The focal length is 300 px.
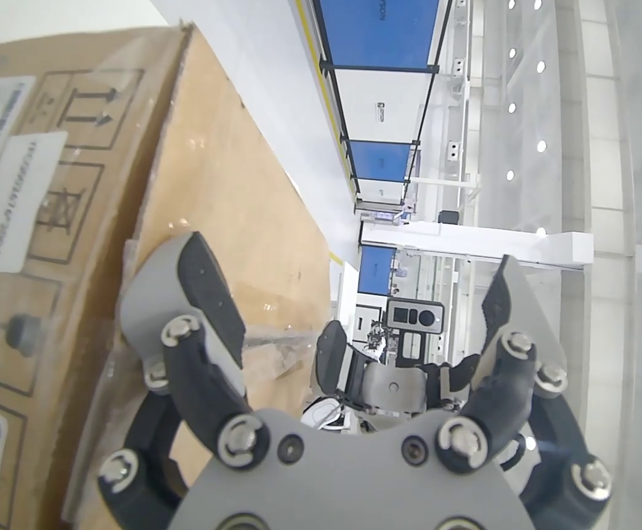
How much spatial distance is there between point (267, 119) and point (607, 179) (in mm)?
4511

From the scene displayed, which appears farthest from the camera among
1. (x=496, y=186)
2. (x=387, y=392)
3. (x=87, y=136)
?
(x=496, y=186)

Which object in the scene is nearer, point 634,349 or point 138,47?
point 138,47

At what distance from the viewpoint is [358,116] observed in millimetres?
3417

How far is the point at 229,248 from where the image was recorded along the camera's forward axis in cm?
14.5

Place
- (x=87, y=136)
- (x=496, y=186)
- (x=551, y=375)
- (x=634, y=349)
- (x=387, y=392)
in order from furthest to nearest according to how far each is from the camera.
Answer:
(x=496, y=186)
(x=634, y=349)
(x=387, y=392)
(x=87, y=136)
(x=551, y=375)

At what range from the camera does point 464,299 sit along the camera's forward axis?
5.97 metres

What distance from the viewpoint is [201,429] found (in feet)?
0.23

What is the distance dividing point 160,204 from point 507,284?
0.12 m

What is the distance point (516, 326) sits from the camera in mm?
84

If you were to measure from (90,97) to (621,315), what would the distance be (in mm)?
5155

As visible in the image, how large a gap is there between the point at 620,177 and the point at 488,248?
2095 mm

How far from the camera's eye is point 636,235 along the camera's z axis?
3234mm

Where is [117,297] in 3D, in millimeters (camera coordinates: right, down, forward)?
(-62, 10, 94)

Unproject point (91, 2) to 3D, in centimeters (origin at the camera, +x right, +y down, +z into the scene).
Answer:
(-17.4, -19.5, 20.5)

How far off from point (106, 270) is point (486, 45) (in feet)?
26.24

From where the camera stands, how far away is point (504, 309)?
0.303ft

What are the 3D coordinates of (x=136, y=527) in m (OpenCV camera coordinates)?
(-0.039, 0.055, 0.065)

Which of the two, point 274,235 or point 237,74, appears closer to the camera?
point 274,235

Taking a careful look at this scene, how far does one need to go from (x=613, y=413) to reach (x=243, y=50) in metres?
5.40

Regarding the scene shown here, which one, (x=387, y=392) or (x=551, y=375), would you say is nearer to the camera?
(x=551, y=375)

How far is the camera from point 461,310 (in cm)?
598.5

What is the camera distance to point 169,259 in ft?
0.30
